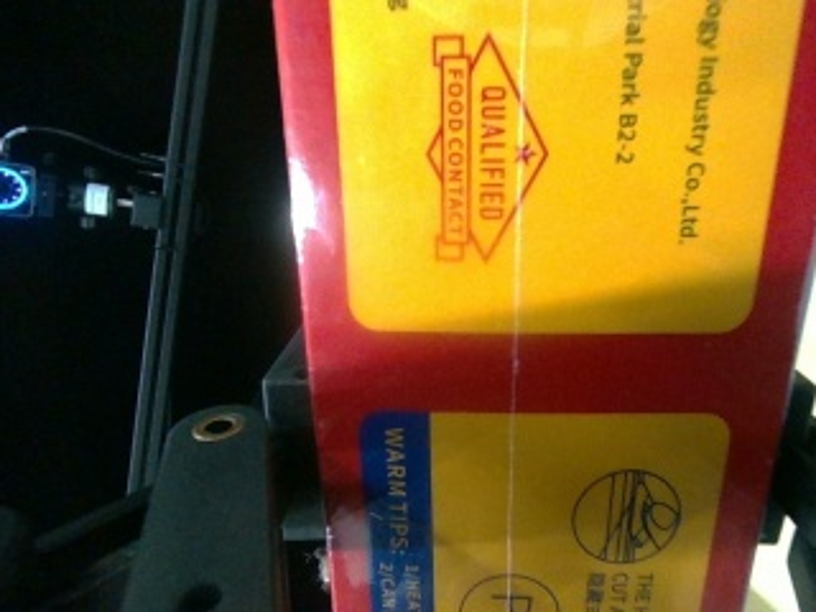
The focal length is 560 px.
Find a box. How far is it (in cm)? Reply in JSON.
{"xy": [554, 307], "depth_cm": 6.4}
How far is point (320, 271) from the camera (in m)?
0.064
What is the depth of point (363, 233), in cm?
6.2
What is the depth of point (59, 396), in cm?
80.0
